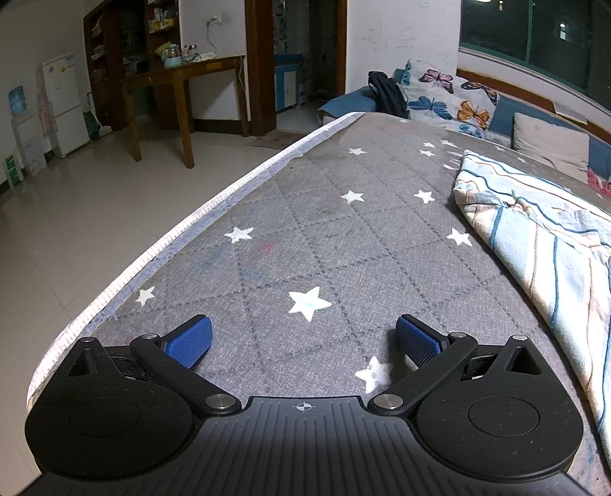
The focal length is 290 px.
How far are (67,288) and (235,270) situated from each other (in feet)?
4.50

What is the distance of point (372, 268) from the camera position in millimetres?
199

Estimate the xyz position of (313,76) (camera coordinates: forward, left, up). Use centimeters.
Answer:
(321.8, -11.8, 227.4)

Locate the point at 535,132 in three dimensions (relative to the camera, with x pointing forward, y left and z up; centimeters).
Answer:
(118.3, -139.9, 72.0)

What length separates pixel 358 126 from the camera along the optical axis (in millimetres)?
465

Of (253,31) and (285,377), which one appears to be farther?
(253,31)

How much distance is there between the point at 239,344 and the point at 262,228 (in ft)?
0.36

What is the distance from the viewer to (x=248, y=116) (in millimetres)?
2364

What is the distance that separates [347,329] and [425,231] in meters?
0.13

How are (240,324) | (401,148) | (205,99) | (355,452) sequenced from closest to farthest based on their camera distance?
(355,452) → (240,324) → (401,148) → (205,99)

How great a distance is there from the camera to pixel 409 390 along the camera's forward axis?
0.06 meters

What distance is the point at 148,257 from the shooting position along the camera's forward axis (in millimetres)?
204

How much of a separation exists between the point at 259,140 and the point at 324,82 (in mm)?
1603

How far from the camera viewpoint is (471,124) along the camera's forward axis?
136.3cm

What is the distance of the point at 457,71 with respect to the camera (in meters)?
1.50

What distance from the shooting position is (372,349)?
14.7 centimetres

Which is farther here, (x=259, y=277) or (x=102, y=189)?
(x=102, y=189)

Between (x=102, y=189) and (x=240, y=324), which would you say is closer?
(x=240, y=324)

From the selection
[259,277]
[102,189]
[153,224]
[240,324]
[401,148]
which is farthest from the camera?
[102,189]

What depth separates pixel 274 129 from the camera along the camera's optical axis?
8.490 ft

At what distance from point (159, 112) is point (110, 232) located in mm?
2036

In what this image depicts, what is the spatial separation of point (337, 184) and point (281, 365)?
20.5 centimetres

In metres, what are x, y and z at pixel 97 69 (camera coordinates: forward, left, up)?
(2.628, 2.961, 2.610)
